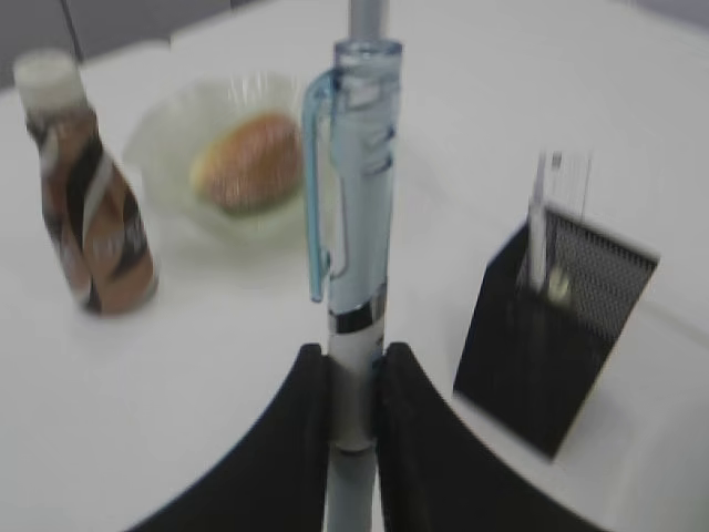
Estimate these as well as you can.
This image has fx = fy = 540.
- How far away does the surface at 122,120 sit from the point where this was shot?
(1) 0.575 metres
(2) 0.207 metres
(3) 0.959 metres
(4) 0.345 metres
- (1) 0.575 metres
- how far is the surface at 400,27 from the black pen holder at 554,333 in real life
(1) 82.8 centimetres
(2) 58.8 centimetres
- (2) 58.8 centimetres
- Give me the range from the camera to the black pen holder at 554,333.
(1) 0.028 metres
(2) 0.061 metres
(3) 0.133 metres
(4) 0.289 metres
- (4) 0.289 metres
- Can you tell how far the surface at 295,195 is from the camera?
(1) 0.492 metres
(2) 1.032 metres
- (1) 0.492 metres
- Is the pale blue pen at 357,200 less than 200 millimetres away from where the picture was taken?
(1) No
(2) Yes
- (2) Yes
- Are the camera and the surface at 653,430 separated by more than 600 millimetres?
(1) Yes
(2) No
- (2) No
